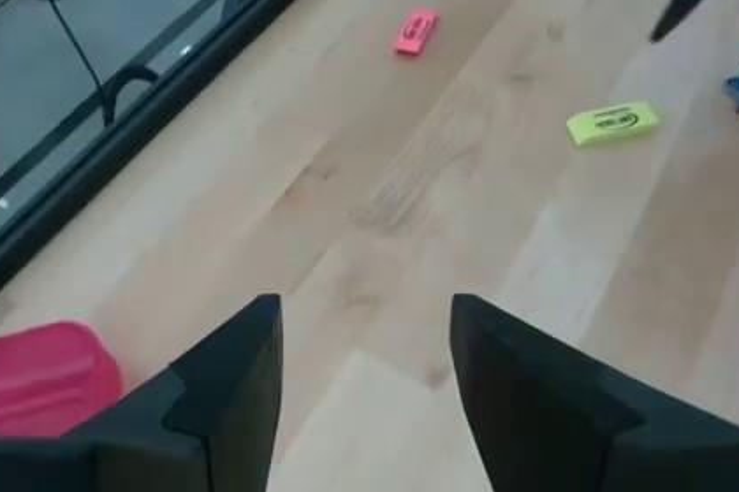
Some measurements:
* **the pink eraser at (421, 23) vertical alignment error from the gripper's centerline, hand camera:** up 5.1 centimetres
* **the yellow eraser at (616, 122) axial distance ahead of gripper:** 24.9 centimetres
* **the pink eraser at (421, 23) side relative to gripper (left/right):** right
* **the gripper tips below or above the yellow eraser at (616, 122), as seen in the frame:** below
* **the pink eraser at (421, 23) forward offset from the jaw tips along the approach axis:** 34.8 centimetres
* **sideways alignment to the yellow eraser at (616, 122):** right 17.1 centimetres
